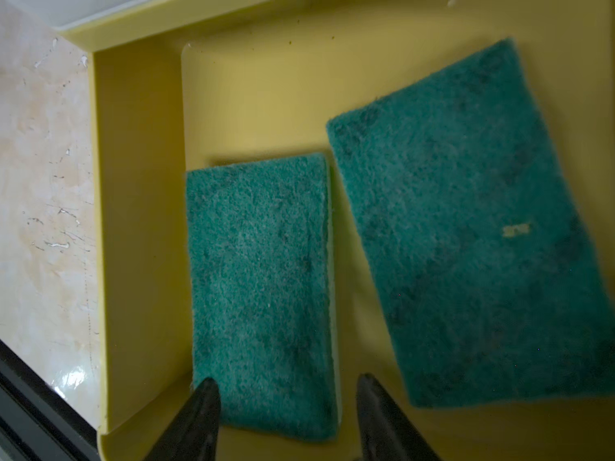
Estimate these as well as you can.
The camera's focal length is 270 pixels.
Depth aside, aligning with the sponge at 504,324 needs a move of 7 cm right and 2 cm up.
The camera sees the sponge at 504,324 at a depth of 9 cm.
